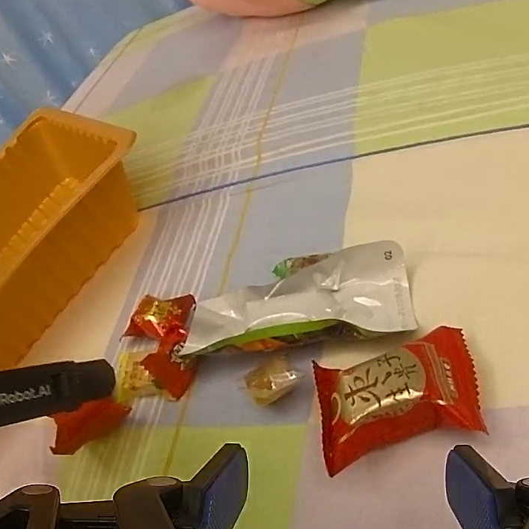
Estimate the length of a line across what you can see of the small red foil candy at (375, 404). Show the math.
Physical span: about 6.2 cm
Edges: (322, 420), (475, 375)
Apparent span = sqrt((475 - 322)^2 + (420 - 375)^2) = 159 px
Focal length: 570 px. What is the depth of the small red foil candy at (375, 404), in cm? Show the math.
Distance = focal length * physical span / apparent span = 570 * 6.2 / 159 = 22.2 cm
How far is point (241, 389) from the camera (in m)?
0.269
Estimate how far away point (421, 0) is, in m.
0.438
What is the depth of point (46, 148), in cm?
45.2
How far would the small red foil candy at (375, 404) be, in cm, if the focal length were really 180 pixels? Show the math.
Distance = focal length * physical span / apparent span = 180 * 6.2 / 159 = 7.0 cm
